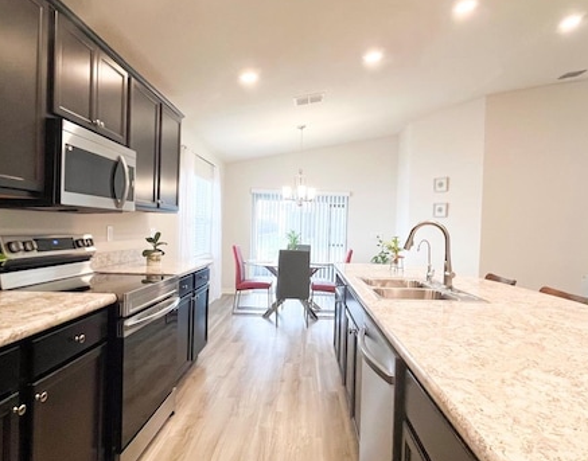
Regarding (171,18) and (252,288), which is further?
(252,288)

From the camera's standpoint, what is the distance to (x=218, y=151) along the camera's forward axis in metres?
5.79

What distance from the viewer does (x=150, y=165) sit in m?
2.62

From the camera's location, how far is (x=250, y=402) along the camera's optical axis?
2.46 m

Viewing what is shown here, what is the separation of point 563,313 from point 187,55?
2.69 m

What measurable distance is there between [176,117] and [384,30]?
188 centimetres

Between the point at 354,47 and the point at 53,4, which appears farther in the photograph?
the point at 354,47

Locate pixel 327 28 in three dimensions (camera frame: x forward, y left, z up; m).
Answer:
(2.50, -0.25, 1.45)

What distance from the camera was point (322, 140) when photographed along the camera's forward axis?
6198mm

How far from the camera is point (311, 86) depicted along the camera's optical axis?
3585 millimetres

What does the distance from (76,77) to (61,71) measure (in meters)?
0.10

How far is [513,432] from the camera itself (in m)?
0.56

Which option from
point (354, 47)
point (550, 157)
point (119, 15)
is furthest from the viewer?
point (550, 157)

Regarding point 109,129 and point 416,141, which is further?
point 416,141

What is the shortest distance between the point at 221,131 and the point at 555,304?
4.09 meters

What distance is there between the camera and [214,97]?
11.2ft

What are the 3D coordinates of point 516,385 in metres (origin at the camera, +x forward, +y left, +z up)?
(0.73, -0.48, -0.33)

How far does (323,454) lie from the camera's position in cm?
191

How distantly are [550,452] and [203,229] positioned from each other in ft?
17.3

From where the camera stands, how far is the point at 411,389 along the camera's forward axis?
0.97 m

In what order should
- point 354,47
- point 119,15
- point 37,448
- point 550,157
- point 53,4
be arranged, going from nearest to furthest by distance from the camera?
point 37,448, point 53,4, point 119,15, point 354,47, point 550,157

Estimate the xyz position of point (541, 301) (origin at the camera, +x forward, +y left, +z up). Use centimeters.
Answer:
(164, -119, -34)

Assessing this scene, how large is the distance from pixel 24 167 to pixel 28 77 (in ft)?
1.21
